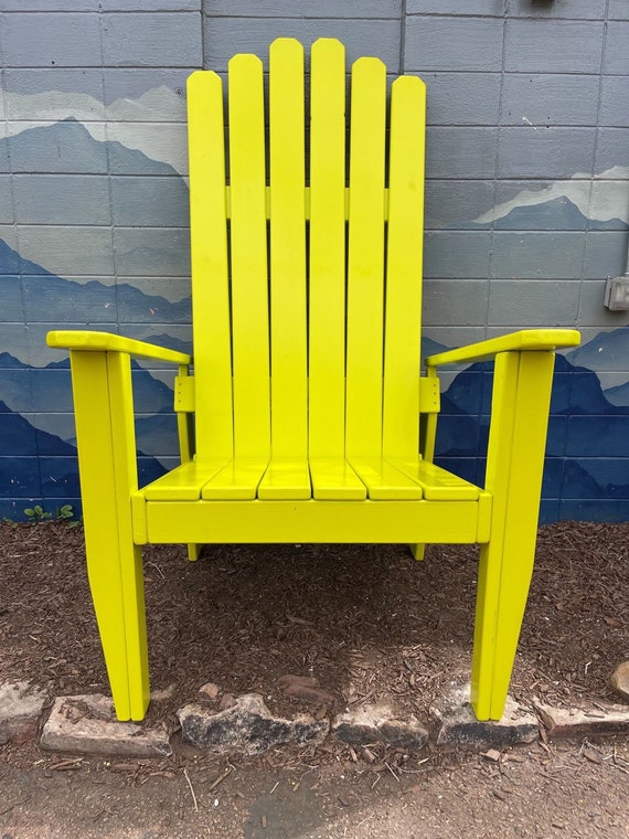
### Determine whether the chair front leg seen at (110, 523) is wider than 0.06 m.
Yes.

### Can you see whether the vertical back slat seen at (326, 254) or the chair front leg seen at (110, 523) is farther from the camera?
The vertical back slat.

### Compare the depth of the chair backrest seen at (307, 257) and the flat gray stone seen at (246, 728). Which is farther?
The chair backrest.

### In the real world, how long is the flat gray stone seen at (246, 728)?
About 0.38 m.

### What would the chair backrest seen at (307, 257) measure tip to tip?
About 1.42 m.

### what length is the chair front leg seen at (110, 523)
About 0.89 m.

